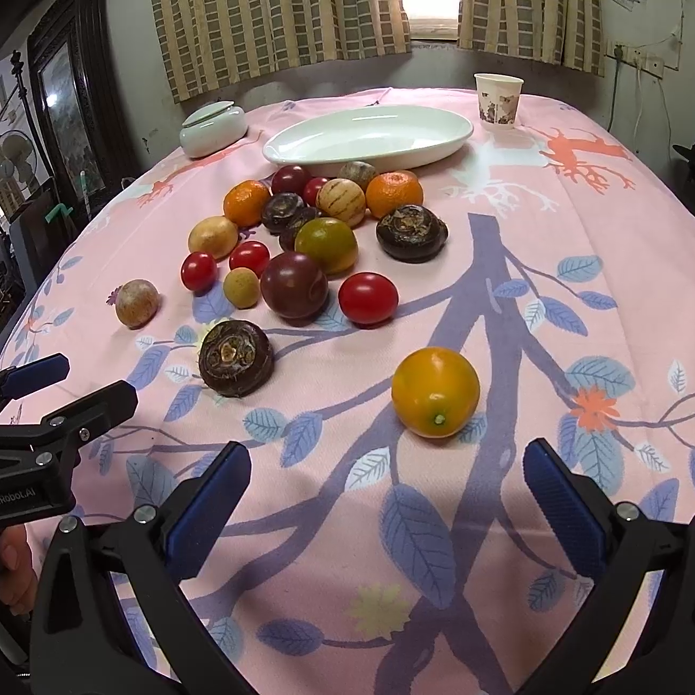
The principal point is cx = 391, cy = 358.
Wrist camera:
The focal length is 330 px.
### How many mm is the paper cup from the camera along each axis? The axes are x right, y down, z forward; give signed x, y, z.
(151, -357, 331)

